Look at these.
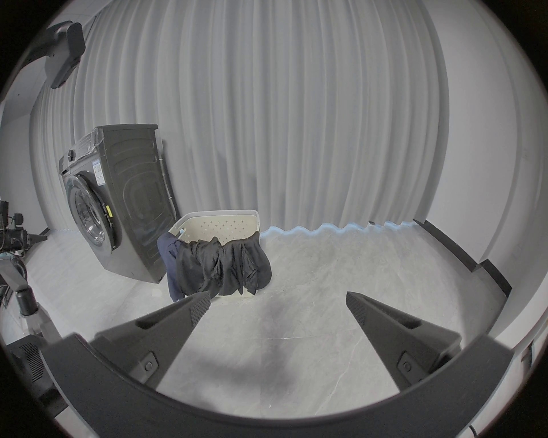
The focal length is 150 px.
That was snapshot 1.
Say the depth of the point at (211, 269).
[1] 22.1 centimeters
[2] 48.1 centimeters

2

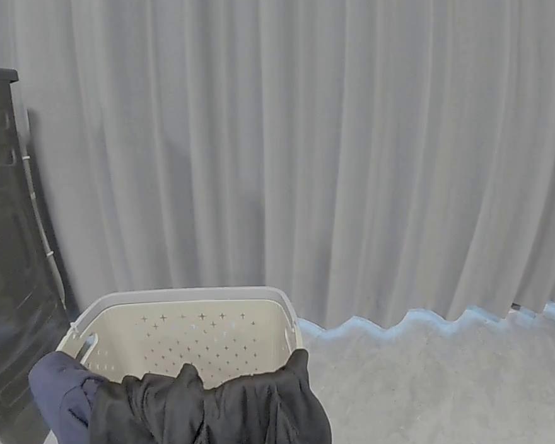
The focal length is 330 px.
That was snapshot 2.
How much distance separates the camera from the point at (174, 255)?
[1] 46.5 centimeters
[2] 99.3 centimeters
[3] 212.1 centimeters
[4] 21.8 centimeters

2

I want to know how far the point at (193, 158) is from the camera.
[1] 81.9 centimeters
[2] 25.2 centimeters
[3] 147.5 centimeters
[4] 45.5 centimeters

1

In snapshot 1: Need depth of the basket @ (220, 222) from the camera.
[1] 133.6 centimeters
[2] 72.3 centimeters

2

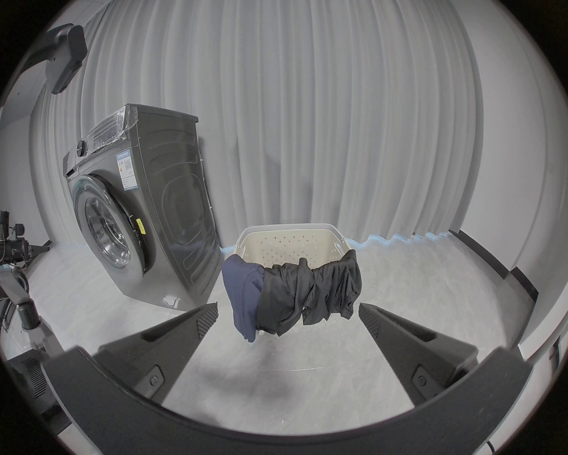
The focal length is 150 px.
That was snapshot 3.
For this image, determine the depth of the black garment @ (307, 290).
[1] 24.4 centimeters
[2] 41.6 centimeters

2

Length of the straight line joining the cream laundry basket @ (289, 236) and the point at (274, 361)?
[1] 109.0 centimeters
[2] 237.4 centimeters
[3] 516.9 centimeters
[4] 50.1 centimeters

4

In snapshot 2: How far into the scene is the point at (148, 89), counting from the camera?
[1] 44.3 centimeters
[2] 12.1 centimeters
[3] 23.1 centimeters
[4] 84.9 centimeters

4

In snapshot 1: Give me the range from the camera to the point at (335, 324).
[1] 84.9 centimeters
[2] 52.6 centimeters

2

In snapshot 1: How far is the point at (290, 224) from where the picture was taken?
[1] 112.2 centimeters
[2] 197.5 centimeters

1

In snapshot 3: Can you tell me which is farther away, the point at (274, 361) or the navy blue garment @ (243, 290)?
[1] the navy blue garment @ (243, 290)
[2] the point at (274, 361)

2

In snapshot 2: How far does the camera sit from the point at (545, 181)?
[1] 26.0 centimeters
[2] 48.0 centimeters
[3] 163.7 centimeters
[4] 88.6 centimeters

4

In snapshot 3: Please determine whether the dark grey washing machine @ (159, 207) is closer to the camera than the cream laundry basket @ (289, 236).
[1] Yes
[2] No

1

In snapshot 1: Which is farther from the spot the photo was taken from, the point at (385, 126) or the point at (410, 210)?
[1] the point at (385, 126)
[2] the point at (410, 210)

2

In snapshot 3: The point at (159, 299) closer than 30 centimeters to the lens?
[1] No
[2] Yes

1

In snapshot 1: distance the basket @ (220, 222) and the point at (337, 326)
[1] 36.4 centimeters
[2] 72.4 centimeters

2

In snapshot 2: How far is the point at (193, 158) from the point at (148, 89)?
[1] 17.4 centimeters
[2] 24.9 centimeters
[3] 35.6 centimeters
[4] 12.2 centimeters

2

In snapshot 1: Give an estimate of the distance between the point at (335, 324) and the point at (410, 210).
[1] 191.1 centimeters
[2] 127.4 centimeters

2

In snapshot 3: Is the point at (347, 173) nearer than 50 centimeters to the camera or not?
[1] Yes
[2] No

2

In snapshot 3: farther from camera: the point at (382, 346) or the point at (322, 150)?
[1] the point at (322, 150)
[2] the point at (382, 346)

1

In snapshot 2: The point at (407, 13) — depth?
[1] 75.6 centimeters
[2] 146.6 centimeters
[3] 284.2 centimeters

1

